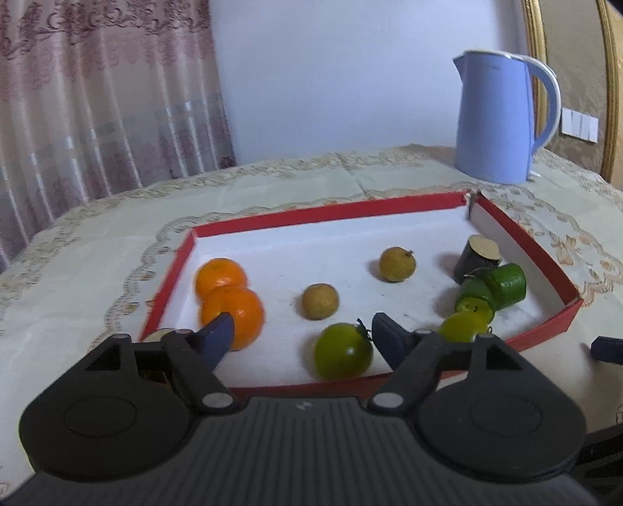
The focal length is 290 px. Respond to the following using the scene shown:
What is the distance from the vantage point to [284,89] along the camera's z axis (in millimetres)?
1032

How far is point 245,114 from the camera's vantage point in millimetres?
1141

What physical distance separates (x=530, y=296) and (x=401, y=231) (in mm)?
149

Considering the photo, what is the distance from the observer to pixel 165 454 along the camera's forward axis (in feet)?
0.131

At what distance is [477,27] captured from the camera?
0.644 m

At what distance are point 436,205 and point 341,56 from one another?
0.892 metres

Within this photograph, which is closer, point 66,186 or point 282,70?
point 66,186

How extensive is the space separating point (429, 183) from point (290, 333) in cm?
33.1

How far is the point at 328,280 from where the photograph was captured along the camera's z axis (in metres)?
0.241

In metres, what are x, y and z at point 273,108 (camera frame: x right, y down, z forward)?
(-0.126, -0.567, 1.090)

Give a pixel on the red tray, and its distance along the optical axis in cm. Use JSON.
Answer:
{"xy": [323, 212], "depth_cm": 28.9}

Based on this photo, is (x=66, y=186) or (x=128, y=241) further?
(x=66, y=186)

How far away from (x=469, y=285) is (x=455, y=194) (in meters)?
0.147

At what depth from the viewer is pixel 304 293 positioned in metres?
0.201

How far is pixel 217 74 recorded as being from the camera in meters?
1.060

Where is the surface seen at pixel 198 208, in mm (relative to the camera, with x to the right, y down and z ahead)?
(-158, -57, 412)

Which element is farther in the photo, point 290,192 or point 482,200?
point 290,192

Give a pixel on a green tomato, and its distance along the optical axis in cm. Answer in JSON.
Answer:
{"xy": [343, 351], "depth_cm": 14.5}

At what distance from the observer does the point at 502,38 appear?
0.616 m
